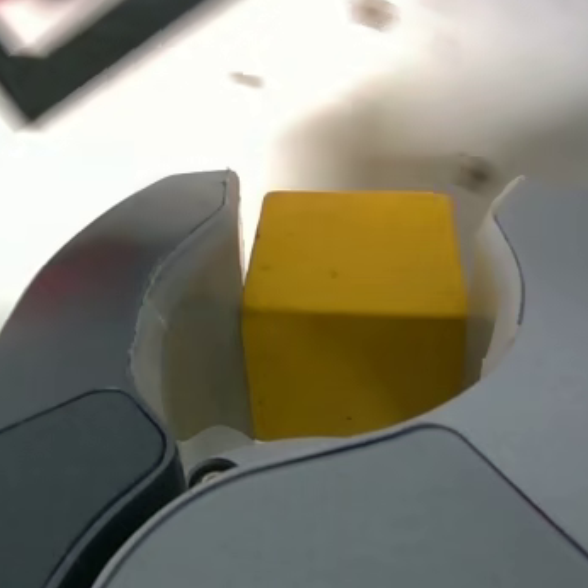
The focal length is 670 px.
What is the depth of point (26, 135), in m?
0.215
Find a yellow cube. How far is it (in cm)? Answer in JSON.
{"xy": [356, 316], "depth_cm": 11.0}
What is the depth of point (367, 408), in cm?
12.2
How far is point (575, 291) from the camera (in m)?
0.077
